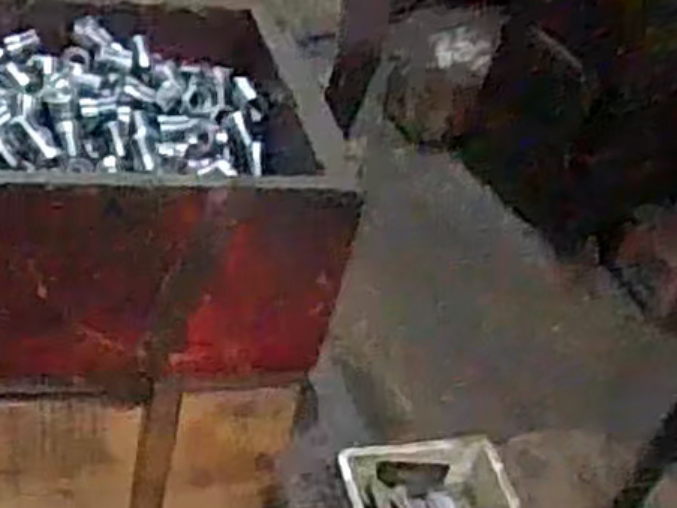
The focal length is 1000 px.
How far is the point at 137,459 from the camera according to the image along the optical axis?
0.65 m

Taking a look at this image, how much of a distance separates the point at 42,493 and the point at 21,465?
0.106 feet

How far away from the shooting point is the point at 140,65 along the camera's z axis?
685 mm

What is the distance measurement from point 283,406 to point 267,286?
11.0cm

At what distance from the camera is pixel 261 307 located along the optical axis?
604 millimetres

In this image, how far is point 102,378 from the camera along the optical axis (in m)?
0.60

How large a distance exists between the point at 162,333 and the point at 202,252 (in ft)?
0.20

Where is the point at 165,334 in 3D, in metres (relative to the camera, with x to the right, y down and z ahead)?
(-0.103, 0.048, 0.586)

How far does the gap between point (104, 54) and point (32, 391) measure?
24.0 cm

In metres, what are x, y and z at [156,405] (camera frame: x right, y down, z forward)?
(-0.115, 0.096, 0.622)

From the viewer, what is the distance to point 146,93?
2.171 feet

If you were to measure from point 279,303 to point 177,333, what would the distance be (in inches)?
2.54

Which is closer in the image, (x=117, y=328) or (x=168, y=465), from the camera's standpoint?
(x=117, y=328)

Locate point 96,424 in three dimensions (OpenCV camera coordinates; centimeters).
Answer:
(-15.4, 10.9, 62.2)

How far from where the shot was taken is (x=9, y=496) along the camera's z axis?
2.117ft

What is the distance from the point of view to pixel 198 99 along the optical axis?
681mm

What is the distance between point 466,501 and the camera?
2.669 feet

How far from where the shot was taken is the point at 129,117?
2.083 ft

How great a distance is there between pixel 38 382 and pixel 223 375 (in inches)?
4.59
